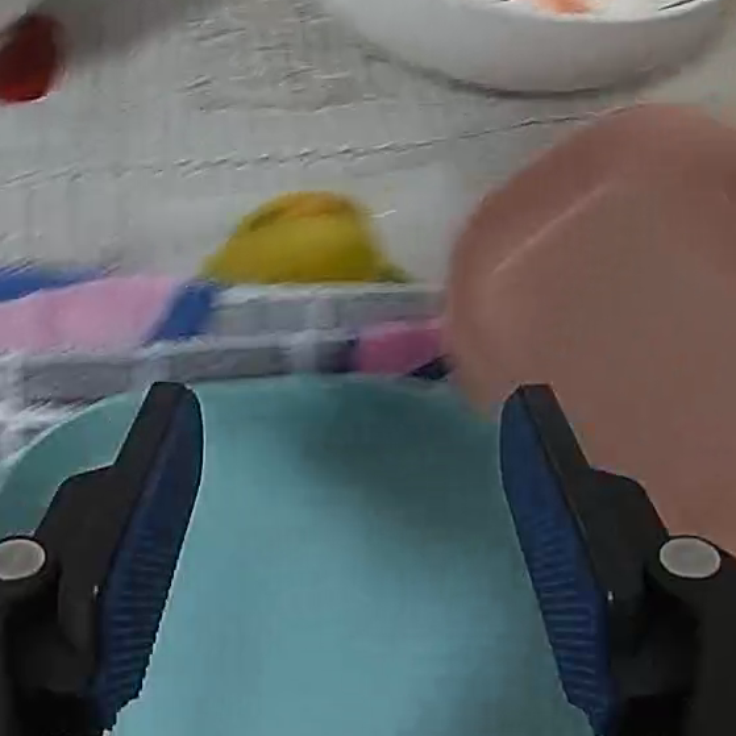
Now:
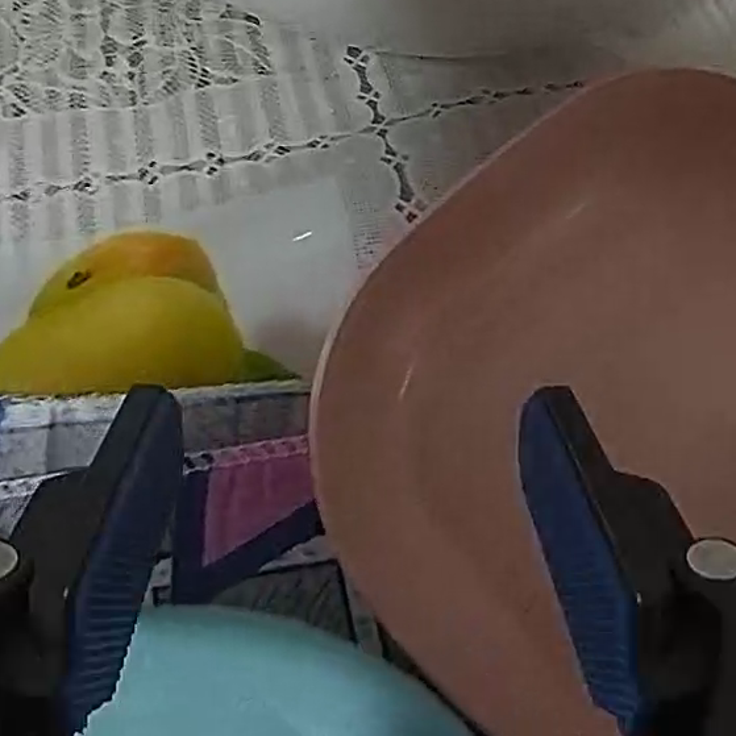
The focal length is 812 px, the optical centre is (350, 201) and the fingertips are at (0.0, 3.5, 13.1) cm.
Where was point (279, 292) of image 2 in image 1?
[406, 235]
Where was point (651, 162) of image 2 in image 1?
[650, 166]
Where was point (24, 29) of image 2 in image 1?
[214, 52]
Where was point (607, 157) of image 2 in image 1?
[621, 160]
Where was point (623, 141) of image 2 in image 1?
[632, 150]
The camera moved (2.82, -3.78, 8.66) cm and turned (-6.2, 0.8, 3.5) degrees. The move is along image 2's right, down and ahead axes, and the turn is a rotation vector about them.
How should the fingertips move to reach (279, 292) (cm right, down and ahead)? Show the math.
Same point in image 1: (406, 235)
Lens distortion: small
Without the rotation = (406, 235) rotated by (6.2, -0.8, -3.5) degrees = (394, 144)
Parallax in y = 144 - 292 = -148 px
Pixels from centre = 144 - 201 = -57 px
Depth = (focal length * move down - pixels from centre * move ahead) / parallax = (812 * (-3.78) - (-57) * 8.66) / (-148) = (-3069.36 - (-493.62)) / (-148) = -2575.74 / (-148) = 17.4 cm
Right of the camera = (x - centre x) * depth / focal length = (279 - 350) * 17.4 / 812 = -1.5 cm
Down from the camera = (y - centre y) * depth / focal length = (292 - 201) * 17.4 / 812 = 1.9 cm
From the fingertips = (right, down, depth) - fingertips = (-1.5, 1.9, 17.4) - (0.0, 3.5, 13.1) = (-1.5, -1.6, 4.3) cm
Between the fingers? no
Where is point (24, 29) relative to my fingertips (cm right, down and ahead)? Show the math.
Same point in image 1: (214, 52)
Lens distortion: too large to triangulate
Depth ~ 20.2 cm
Right of the camera ~ -8.7 cm
Down from the camera ~ -4.6 cm
From the fingertips = (right, down, depth) - fingertips = (-8.7, -4.6, 20.2) - (0.0, 3.5, 13.1) = (-8.7, -8.1, 7.1) cm
Between the fingers? no
